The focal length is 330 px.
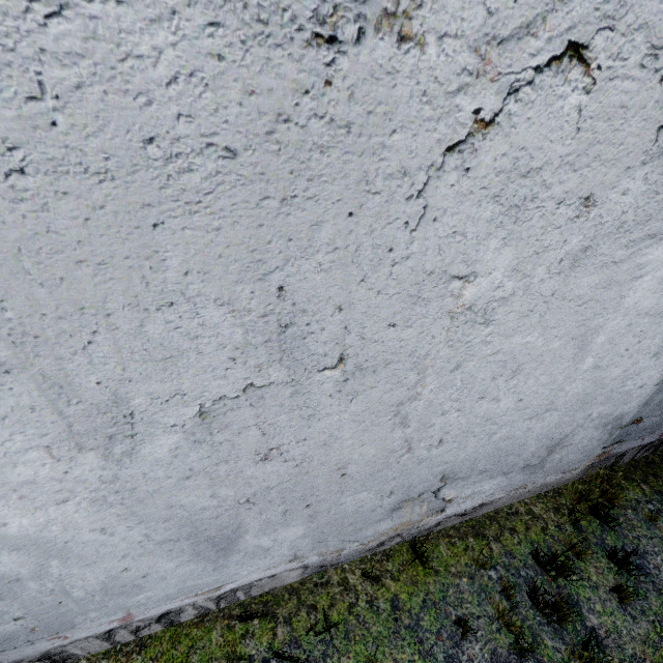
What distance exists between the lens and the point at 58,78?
1.08m

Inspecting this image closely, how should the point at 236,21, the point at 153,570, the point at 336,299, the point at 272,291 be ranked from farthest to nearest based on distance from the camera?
1. the point at 153,570
2. the point at 336,299
3. the point at 272,291
4. the point at 236,21

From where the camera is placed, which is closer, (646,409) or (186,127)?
(186,127)

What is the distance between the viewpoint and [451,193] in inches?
69.1

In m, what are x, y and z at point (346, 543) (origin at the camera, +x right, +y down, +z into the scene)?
(0.18, 2.57, 4.02)

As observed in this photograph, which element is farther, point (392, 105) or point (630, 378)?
point (630, 378)

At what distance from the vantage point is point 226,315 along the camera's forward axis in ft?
5.76

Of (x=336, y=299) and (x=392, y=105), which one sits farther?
(x=336, y=299)

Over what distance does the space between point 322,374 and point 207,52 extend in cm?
170

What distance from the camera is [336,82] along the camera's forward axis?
51.8 inches

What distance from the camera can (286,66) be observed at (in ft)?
4.07

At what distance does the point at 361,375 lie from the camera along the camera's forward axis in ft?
7.74

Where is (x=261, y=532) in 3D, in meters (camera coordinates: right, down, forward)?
(-0.68, 1.96, 3.22)

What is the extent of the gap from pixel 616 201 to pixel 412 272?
57.9 inches

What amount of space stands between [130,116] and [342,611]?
5064 mm

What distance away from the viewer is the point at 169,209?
1.39 m

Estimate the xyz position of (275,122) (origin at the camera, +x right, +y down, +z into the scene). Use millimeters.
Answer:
(-227, -838, 1331)

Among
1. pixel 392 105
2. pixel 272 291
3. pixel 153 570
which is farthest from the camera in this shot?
pixel 153 570

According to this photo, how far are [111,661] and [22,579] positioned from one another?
6.54 feet

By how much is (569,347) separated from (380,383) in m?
1.89

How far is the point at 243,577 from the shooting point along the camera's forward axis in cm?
368

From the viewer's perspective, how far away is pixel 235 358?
76.3 inches

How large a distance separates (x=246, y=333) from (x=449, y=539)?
459 centimetres
